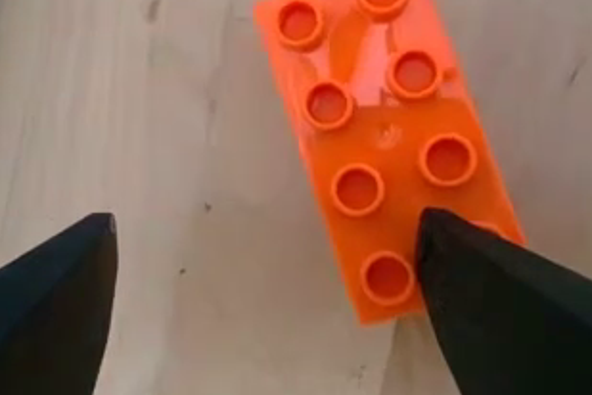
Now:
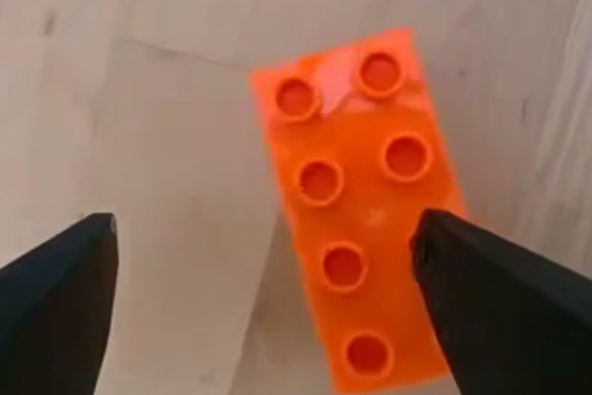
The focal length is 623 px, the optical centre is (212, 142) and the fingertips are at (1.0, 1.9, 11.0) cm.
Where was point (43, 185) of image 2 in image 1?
[159, 178]
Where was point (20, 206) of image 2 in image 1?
[135, 201]
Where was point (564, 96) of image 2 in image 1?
out of view
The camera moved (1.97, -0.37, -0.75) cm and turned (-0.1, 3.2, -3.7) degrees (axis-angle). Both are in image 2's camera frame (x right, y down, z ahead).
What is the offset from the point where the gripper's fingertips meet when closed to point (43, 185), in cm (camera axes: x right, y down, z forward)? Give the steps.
Same point in image 1: (159, 178)
Lens distortion: small
With the camera's turn undone = (159, 178) rotated by (0.1, -3.2, 3.7) degrees = (122, 172)
Shift in x = 122 − 43 = 79 px
Pixels from centre = 122 − 212 = -90 px
Depth = (focal length × move right − pixels from centre × move ahead) ÷ shift = (623 × 1.97 − (-90) × (-0.75)) ÷ 79 = (1227.31 − 67.5) ÷ 79 = 1159.81 ÷ 79 = 14.7 cm
Right of the camera = (x − centre x) × depth ÷ focal length = (43 − 212) × 14.7 ÷ 623 = -4.0 cm
Down from the camera = (y − centre y) × depth ÷ focal length = (185 − 142) × 14.7 ÷ 623 = 1.0 cm
Offset = (right, down, depth) − fingertips = (-4.0, 1.0, 14.7) − (1.0, 1.9, 11.0) = (-5.0, -0.9, 3.7) cm
Between the fingers? no
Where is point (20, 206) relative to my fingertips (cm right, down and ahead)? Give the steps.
Same point in image 1: (135, 201)
Lens distortion: small
With the camera's turn undone = (135, 201) rotated by (0.1, -3.2, 3.7) degrees = (96, 194)
Shift in x = 96 − 20 = 76 px
Pixels from centre = 96 − 212 = -116 px
Depth = (focal length × move right − pixels from centre × move ahead) ÷ shift = (623 × 1.97 − (-116) × (-0.75)) ÷ 76 = (1227.31 − 87) ÷ 76 = 1140.31 ÷ 76 = 15.0 cm
Right of the camera = (x − centre x) × depth ÷ focal length = (20 − 212) × 15.0 ÷ 623 = -4.6 cm
Down from the camera = (y − centre y) × depth ÷ focal length = (206 − 142) × 15.0 ÷ 623 = 1.5 cm
Offset = (right, down, depth) − fingertips = (-4.6, 1.5, 15.0) − (1.0, 1.9, 11.0) = (-5.6, -0.4, 4.0) cm
Between the fingers? no
